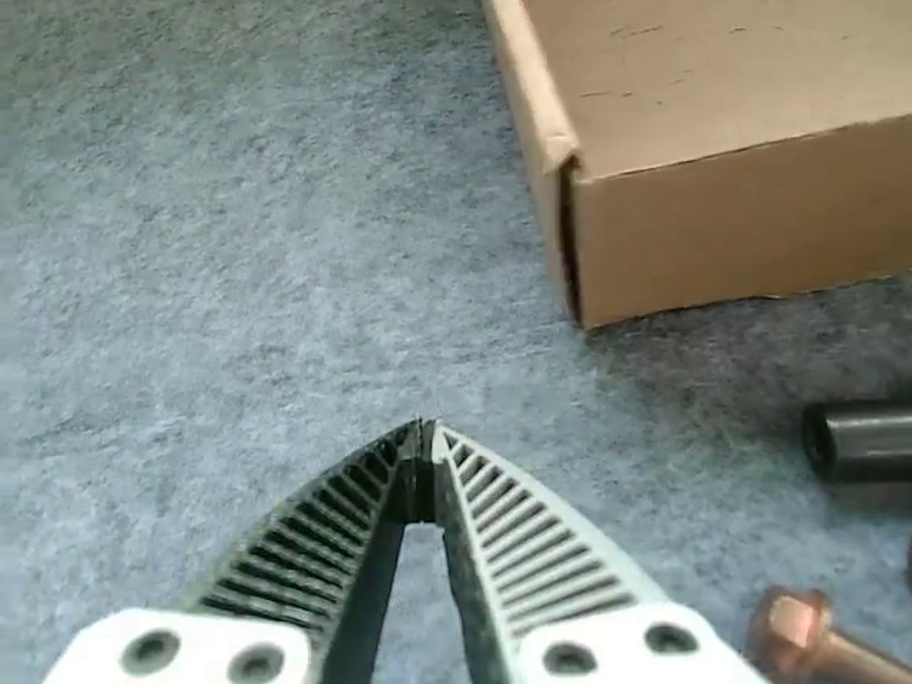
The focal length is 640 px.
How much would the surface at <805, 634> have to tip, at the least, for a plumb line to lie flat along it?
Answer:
64 degrees.
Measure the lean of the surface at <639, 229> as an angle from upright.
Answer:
1 degree.
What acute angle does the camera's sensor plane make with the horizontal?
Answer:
30 degrees.
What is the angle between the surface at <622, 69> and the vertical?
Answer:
89 degrees.
